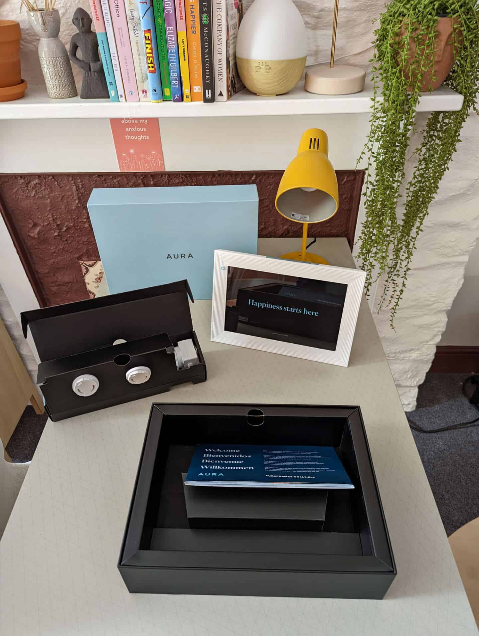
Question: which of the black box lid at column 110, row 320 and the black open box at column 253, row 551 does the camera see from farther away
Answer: I think the black box lid.

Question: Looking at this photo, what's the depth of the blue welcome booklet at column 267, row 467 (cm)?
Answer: Roughly 75.7 cm from the viewpoint.

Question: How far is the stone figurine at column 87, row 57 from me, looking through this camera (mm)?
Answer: Its depth is about 967 mm.

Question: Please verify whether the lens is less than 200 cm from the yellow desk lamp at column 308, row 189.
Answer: Yep.

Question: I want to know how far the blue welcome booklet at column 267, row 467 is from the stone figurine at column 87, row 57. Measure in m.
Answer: I get 0.742 m.

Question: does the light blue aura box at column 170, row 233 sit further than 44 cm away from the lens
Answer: Yep.

